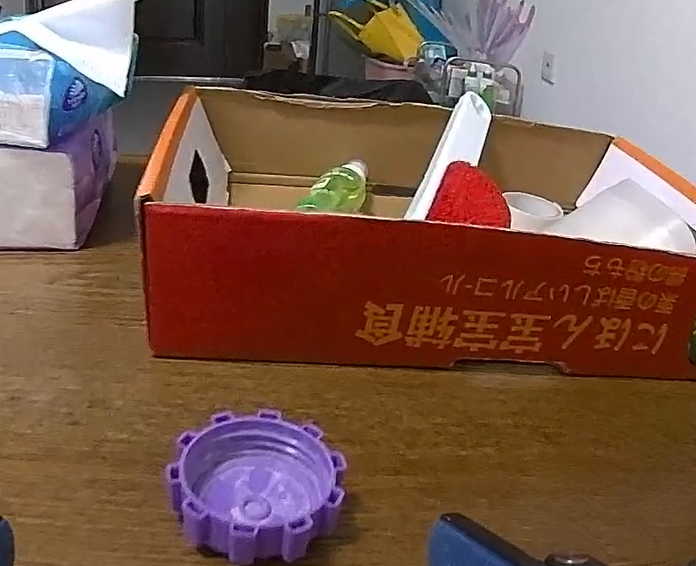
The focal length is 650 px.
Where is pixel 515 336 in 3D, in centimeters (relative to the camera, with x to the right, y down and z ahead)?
(7.4, 2.2, 28.1)

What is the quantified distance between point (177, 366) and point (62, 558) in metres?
0.107

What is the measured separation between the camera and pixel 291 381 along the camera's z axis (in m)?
0.264

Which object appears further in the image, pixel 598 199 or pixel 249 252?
pixel 598 199

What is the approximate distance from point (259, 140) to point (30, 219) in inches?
6.95

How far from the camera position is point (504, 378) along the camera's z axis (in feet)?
0.946

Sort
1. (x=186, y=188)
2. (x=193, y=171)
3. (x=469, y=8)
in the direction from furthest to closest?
(x=469, y=8), (x=193, y=171), (x=186, y=188)

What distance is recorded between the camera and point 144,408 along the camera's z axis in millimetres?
238

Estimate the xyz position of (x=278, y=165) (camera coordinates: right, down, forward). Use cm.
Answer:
(-4.8, -8.4, 46.2)

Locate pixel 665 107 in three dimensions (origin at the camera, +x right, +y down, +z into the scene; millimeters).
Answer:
(667, -371, 1210)

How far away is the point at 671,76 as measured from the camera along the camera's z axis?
118.3 centimetres

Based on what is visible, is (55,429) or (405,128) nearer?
(55,429)

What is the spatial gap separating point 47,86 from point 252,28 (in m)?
4.442

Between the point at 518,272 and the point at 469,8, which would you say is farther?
the point at 469,8

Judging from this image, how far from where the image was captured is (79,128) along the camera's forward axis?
0.337 meters

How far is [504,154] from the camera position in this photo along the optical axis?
0.481 m

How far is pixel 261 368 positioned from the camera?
27.0cm

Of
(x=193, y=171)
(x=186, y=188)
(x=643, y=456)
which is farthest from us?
(x=193, y=171)

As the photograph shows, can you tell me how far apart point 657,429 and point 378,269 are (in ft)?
0.494

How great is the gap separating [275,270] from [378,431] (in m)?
0.073

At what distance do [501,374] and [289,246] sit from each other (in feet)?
0.382

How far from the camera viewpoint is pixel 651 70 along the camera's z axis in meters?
1.255

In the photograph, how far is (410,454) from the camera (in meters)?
0.236
